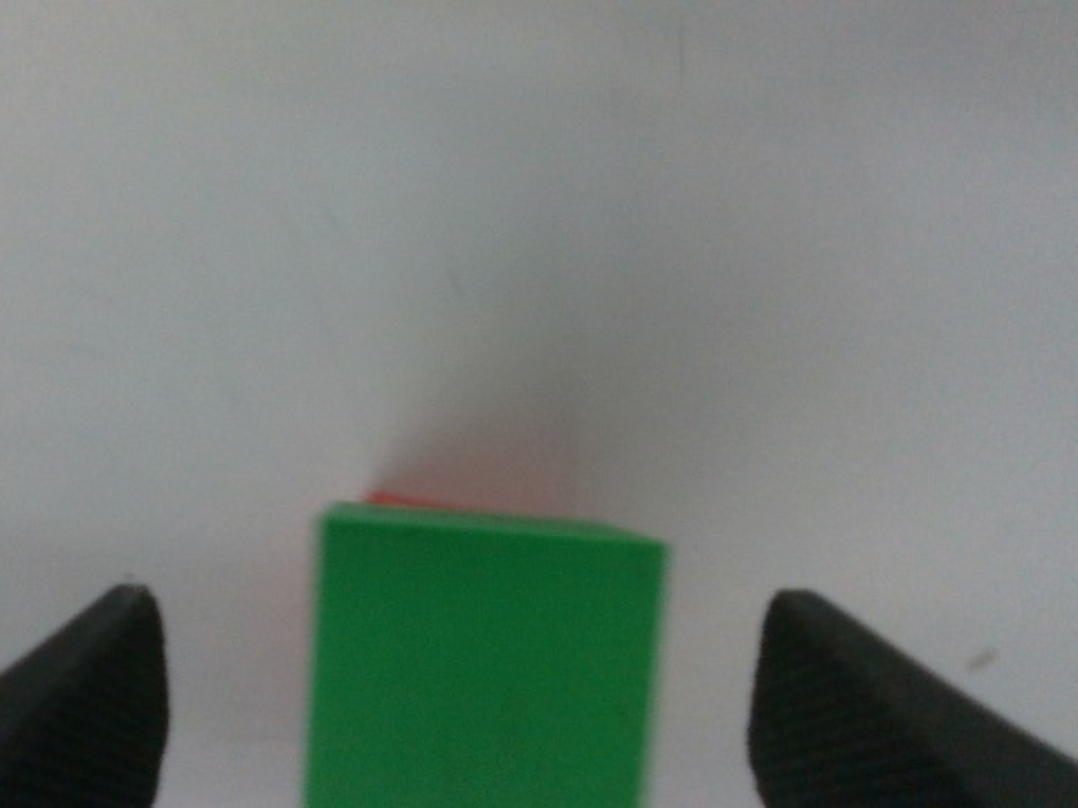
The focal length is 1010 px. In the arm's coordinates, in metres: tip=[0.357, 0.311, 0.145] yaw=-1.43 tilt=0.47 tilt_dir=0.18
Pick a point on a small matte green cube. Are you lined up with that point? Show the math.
Small matte green cube: at (486, 620)
Where the gripper would land: (448, 633)
Gap right in the image ≈ 0.006 m
Gap up in the image ≈ 0.002 m
Image right, in the arm's axes = (cos(yaw), sin(yaw)) = (cos(-1.43), sin(-1.43)) = (0.140, -0.990)
Image up, in the arm's axes = (-sin(yaw), cos(yaw)) = (0.990, 0.140)
Move = gap right × image right + gap up × image up = 0.006 × (0.140, -0.990) + 0.002 × (0.990, 0.140) = (0.003, -0.006) m
Goal = tip + move = (0.357, 0.311) + (0.003, -0.006) = (0.360, 0.305) m
Distance to move = √(0.003² + (-0.006)²) = 0.007 m
Lined up (within 0.02 m)? 0.007 < 0.02, so yes
